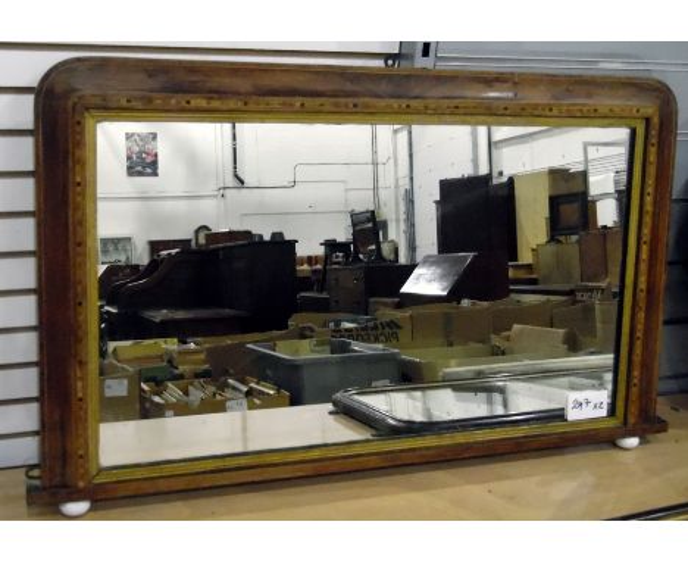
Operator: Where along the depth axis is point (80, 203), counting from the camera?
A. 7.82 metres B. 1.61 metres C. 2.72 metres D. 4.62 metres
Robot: B. 1.61 metres
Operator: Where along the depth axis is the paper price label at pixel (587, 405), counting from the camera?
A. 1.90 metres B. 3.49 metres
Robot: A. 1.90 metres
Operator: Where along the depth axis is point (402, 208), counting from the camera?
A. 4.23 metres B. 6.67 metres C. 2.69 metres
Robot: C. 2.69 metres
